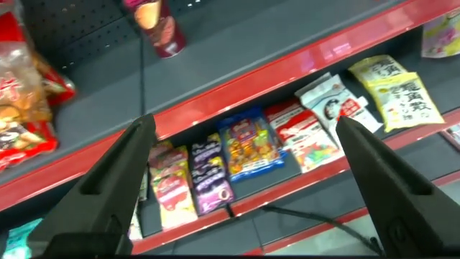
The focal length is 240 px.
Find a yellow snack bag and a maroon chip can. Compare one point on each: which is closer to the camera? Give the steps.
Yellow snack bag: at (406, 106), depth ≈ 65.3 cm
Maroon chip can: at (155, 21), depth ≈ 39.6 cm
Comparison: 39.6 < 65.3
Answer: maroon chip can
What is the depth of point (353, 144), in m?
0.110
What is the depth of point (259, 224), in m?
1.001
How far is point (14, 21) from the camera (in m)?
0.423
